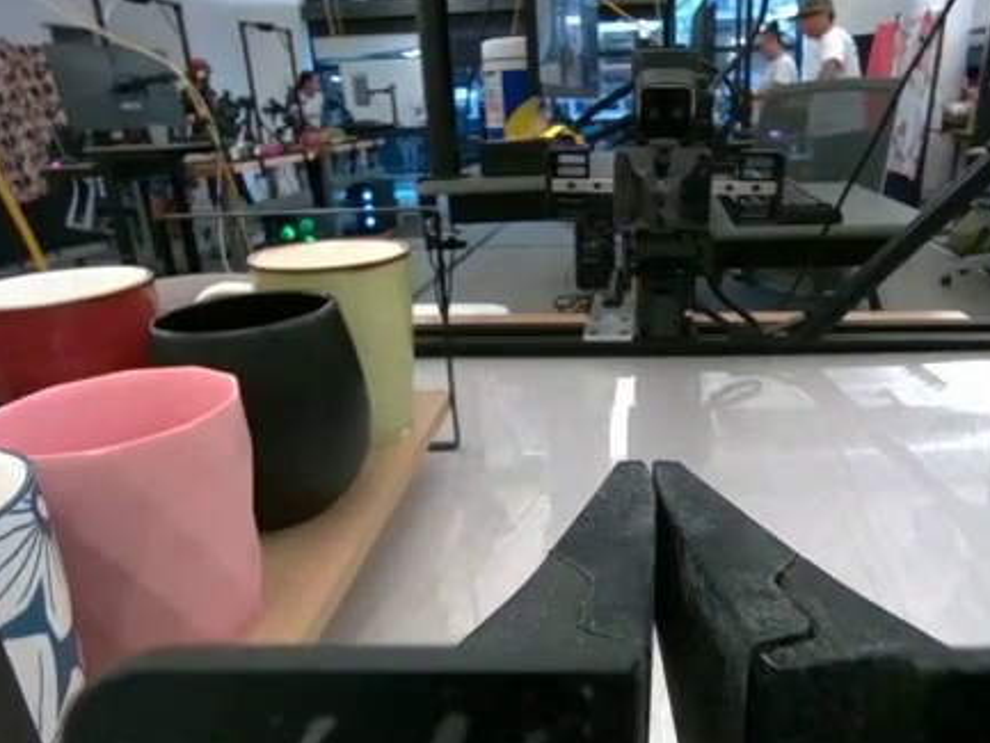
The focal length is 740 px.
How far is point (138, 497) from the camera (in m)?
0.25
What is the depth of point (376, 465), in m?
0.45
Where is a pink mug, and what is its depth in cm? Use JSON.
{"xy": [131, 478], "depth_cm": 25.0}
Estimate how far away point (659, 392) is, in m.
0.67
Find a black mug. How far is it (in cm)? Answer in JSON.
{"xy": [268, 337], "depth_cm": 34.2}
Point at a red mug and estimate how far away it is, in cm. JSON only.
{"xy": [51, 328], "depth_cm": 35.7}
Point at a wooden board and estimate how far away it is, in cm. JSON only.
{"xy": [314, 554], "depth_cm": 35.5}
